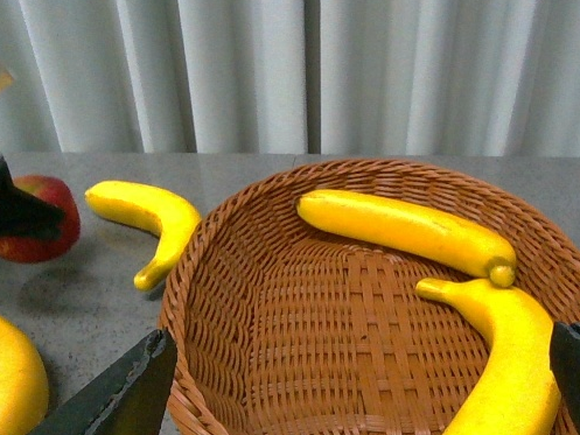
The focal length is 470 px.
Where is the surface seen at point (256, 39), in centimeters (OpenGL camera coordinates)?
(-4.3, 23.1, -61.2)

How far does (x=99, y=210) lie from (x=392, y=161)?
0.977 feet

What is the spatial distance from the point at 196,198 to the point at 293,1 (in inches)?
10.37

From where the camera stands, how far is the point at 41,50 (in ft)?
2.020

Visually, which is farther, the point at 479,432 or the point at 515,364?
the point at 515,364

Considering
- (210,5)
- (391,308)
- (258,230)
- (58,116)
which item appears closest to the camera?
(391,308)

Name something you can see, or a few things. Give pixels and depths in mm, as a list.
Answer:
- banana basket [288, 334]: 313 mm

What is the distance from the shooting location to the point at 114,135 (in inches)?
27.41

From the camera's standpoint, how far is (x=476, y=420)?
0.206 meters

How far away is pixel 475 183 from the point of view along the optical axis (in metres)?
0.386

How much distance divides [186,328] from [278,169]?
0.375m

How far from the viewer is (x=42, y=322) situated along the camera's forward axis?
349 mm

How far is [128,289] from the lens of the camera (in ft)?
1.253

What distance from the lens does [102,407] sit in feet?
0.245

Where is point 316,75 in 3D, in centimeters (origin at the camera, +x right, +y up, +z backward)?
(3.6, 19.0, -62.5)

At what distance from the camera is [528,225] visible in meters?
0.337

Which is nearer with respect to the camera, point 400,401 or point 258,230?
point 400,401

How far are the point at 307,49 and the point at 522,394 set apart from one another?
0.504m
